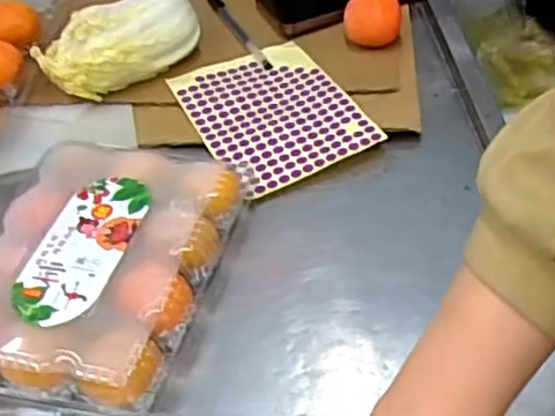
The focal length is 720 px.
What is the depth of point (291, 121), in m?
0.636
